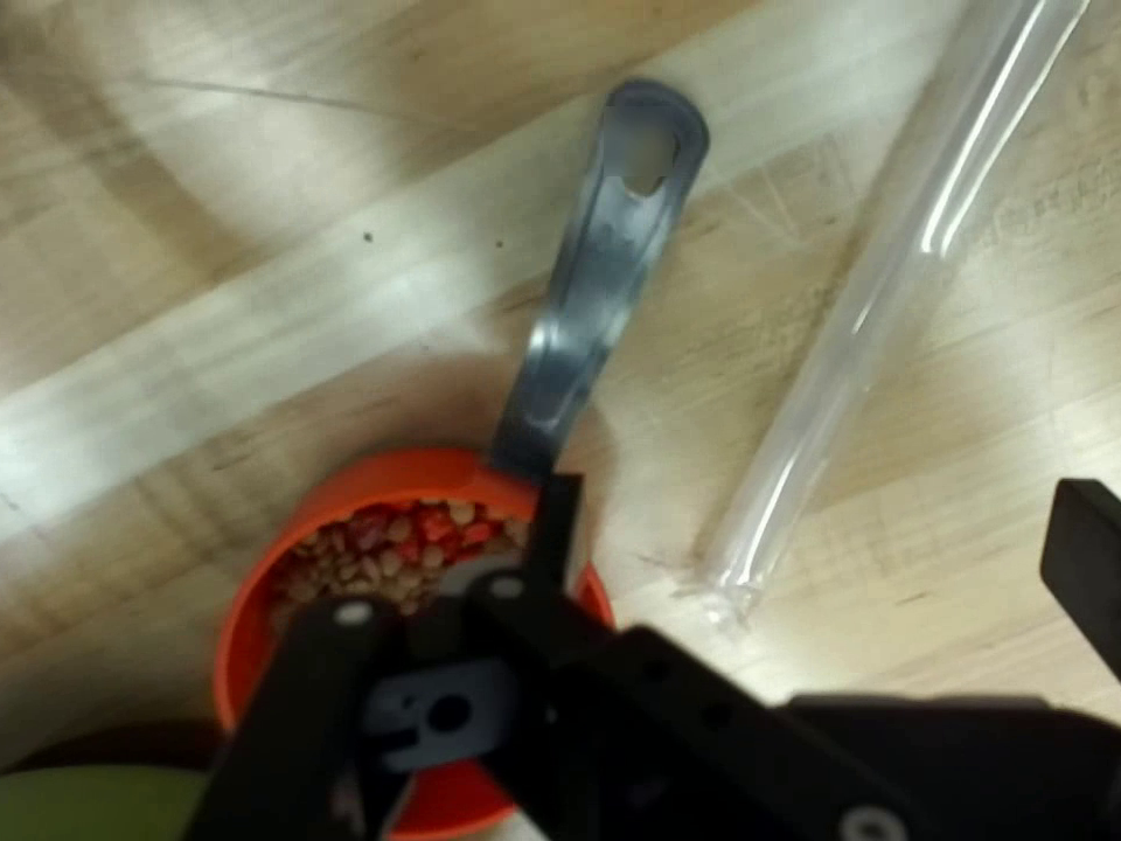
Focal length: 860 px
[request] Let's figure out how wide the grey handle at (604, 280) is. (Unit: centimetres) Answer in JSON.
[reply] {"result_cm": 1.8}
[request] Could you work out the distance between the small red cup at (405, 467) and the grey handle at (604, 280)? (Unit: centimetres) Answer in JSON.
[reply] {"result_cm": 5.7}
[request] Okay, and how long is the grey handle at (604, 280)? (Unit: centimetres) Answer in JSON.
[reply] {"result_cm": 8.4}
